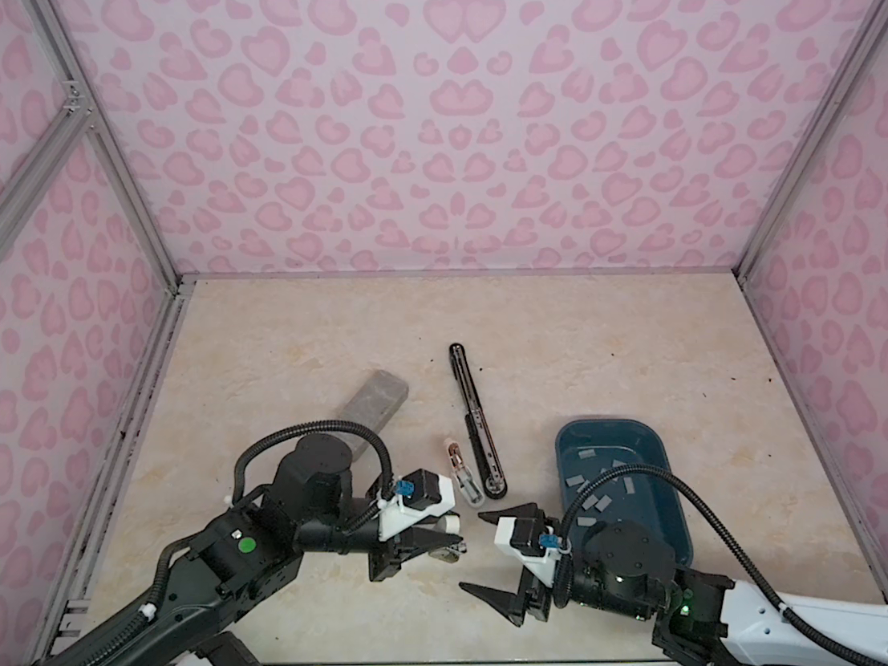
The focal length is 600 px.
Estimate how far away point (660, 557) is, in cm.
57.7
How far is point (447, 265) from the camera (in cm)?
126.5
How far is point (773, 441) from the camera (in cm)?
100.0
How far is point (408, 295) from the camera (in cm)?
120.5
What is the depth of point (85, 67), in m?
0.926
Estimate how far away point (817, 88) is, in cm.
97.2
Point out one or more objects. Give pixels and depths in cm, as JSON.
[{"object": "black long stapler", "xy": [486, 451], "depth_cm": 94.8}]
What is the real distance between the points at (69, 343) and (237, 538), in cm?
57.9
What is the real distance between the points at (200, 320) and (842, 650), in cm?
108.1
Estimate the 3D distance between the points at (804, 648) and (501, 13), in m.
0.859
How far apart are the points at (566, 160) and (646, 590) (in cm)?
73.7
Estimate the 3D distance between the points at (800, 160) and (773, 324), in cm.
32.3
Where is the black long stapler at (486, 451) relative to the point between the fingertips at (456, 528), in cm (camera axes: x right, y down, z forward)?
6.0, -3.4, 25.8
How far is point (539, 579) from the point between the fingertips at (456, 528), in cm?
10.5
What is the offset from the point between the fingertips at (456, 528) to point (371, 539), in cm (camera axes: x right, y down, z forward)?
-9.2, -1.1, -6.6
